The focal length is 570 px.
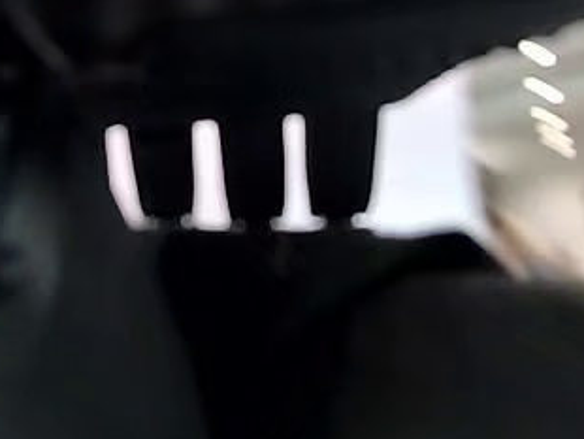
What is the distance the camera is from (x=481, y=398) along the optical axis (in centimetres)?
8.1

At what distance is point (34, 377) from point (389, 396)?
0.151 ft

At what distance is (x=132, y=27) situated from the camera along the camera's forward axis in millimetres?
60

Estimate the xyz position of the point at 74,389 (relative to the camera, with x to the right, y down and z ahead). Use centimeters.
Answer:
(-2.7, 2.1, 7.2)

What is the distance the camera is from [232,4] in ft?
0.190

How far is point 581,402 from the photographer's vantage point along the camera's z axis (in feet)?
0.261

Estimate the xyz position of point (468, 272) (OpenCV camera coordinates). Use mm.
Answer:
(30, 9, 101)

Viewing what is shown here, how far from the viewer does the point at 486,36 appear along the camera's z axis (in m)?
0.068

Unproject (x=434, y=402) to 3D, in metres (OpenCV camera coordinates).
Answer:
(0.019, 0.024, 0.080)

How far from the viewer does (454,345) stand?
0.084 meters

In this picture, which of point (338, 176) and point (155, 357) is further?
point (338, 176)

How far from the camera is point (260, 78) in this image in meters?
0.071

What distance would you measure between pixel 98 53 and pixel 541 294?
7.2 centimetres

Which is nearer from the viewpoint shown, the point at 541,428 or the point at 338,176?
the point at 541,428

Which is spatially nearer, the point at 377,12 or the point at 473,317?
the point at 377,12

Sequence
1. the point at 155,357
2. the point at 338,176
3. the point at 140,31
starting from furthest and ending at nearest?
1. the point at 338,176
2. the point at 155,357
3. the point at 140,31

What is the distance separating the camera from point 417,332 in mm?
85

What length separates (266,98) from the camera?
0.076 m

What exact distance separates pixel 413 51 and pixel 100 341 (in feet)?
0.178

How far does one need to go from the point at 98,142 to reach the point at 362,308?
0.148ft

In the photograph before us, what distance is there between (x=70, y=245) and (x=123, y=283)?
10mm

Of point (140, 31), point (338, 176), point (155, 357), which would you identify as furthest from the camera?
point (338, 176)
